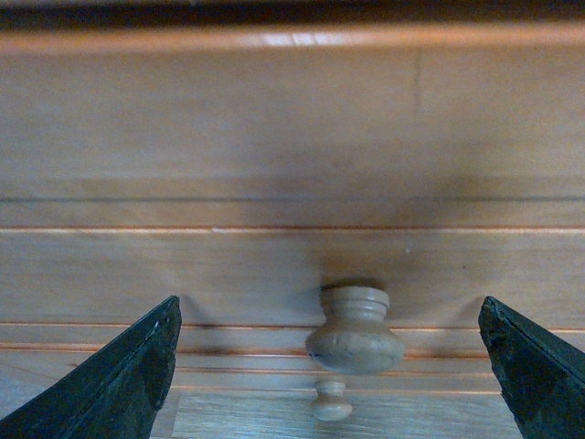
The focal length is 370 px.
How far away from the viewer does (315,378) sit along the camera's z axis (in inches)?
8.19

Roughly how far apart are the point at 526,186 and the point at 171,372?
3.55 inches

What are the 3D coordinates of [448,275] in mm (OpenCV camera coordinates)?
(37, 12, 87)

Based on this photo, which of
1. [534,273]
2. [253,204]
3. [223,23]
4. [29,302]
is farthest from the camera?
[29,302]

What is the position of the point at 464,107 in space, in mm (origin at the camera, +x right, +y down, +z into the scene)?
(24, -16, 50)

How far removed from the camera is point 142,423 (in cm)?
8.3

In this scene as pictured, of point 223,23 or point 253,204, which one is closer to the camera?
point 223,23

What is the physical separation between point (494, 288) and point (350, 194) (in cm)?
5.8

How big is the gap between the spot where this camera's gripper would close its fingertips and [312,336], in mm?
13

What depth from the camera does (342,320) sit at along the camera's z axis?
85mm

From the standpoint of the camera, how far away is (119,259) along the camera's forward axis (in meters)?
0.085

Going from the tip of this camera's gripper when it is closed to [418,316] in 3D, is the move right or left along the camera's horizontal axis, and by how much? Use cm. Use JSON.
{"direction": "right", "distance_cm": 3.0}

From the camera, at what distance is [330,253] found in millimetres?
78

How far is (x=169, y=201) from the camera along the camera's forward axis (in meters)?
0.065

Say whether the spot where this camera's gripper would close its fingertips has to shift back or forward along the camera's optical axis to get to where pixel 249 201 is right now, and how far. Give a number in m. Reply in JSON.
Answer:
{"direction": "back", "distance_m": 0.037}

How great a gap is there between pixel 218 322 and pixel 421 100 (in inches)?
3.78

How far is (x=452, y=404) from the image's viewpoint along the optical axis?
0.371 meters

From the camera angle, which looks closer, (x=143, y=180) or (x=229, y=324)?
(x=143, y=180)

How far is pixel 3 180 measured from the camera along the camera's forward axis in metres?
0.064

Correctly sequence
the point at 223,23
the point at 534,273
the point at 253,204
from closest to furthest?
the point at 223,23 < the point at 253,204 < the point at 534,273

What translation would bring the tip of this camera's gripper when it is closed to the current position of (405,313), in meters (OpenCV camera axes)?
(0.025, 0.004, 0.007)

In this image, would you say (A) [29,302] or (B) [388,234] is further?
(A) [29,302]

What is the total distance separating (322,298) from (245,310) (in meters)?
0.028

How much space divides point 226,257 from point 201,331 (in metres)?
0.060

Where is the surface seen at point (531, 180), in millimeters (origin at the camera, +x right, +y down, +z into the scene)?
(38, -7, 58)

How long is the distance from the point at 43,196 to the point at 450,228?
0.248 ft

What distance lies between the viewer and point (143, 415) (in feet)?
0.271
